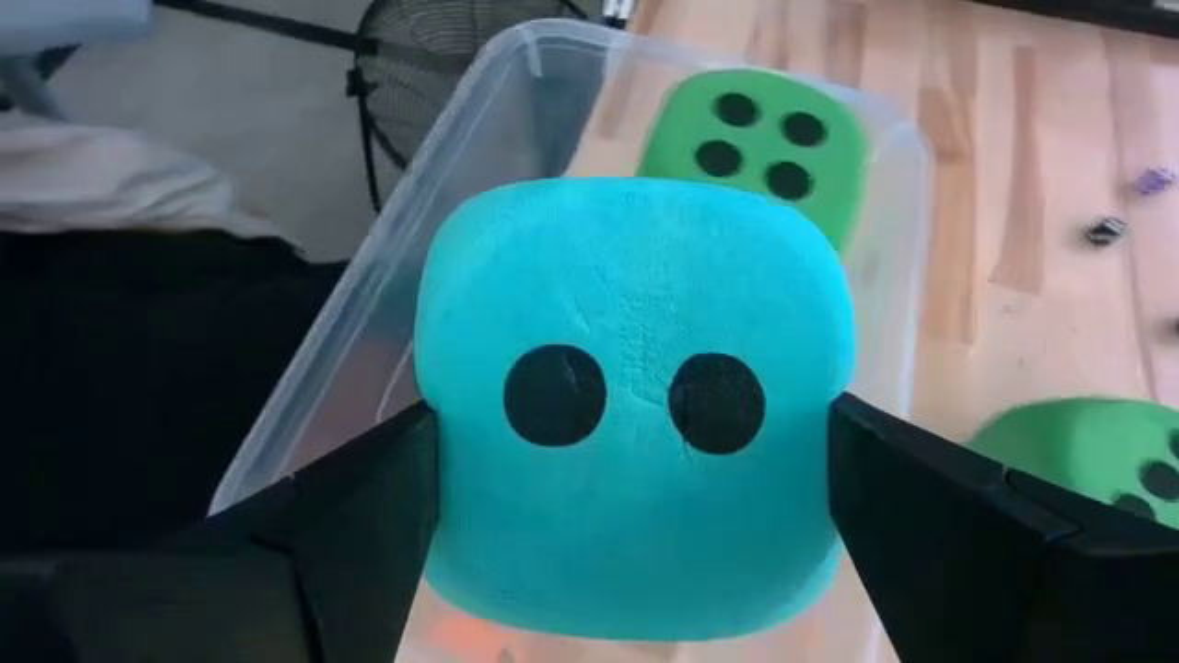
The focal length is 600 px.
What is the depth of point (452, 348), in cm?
10.0
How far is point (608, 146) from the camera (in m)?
0.42
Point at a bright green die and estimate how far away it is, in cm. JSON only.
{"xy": [750, 131], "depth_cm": 21.6}
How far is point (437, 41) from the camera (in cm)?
106.9
